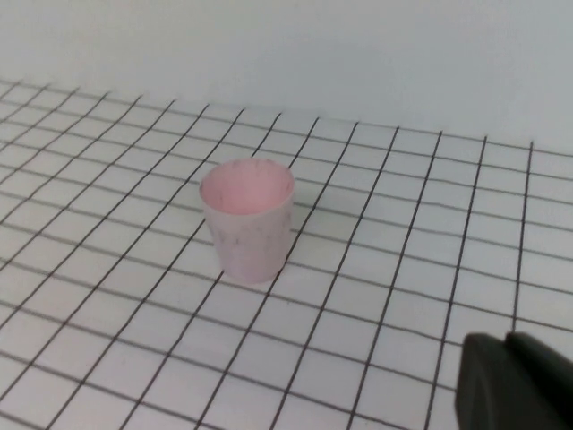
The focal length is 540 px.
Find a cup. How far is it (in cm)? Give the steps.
Pixel: (247, 193)
Edge pixels: (247, 159), (247, 282)
Size in the image = 282 − 159 = 123 px
Physical size ≈ 10.9 cm
Depth = focal length × physical size / size in the image = 540 × 10.9 / 123 = 47.9 cm
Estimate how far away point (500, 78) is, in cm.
57.7
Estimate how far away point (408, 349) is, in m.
0.422
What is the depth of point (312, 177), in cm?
59.4
